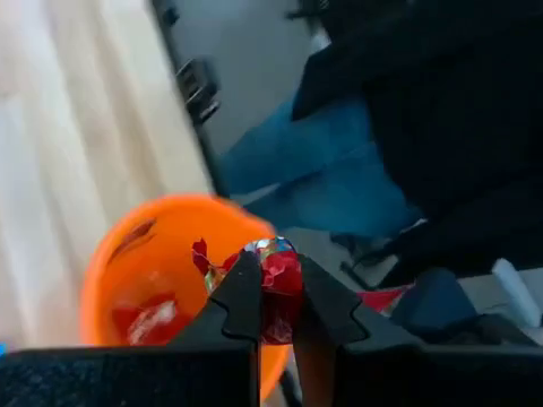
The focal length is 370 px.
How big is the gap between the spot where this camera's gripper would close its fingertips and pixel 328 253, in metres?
1.741

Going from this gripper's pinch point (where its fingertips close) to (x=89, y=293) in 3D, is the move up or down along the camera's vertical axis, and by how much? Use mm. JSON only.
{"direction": "down", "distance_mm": 35}

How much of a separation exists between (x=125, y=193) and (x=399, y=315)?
106.5cm

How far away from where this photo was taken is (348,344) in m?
0.059

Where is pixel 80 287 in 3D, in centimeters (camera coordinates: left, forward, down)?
(17.9, 32.9, 7.9)

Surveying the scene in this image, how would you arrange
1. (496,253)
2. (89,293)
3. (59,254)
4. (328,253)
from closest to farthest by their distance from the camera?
(89,293), (59,254), (496,253), (328,253)

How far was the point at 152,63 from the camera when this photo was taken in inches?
18.23

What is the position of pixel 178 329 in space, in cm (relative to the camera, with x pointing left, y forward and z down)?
(9.1, 34.8, 12.3)

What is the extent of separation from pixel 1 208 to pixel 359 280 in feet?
5.813

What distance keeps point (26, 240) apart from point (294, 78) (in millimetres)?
2014

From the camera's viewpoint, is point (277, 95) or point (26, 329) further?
point (277, 95)

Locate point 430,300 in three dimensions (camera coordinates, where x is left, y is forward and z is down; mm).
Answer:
(-528, 1262, 324)

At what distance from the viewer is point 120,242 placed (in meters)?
0.242

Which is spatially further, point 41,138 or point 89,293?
point 41,138

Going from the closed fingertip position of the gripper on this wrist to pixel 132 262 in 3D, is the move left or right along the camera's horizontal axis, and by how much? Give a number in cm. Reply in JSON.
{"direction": "left", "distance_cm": 12.5}

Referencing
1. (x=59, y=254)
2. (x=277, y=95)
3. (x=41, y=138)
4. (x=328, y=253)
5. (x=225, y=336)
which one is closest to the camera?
(x=225, y=336)

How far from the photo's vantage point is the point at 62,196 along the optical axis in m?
0.344

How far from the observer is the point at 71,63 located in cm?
39.2

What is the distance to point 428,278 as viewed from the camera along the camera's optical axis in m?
1.346

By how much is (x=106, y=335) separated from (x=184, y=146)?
0.239m

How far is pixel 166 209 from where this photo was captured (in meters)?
0.271

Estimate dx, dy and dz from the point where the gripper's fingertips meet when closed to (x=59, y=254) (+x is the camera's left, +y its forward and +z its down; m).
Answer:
(0.200, 0.216, 0.028)

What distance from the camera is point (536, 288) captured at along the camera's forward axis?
2550 mm

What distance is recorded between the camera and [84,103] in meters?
0.387

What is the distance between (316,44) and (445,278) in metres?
1.704

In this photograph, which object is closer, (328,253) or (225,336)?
(225,336)

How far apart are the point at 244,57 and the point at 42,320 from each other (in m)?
1.839
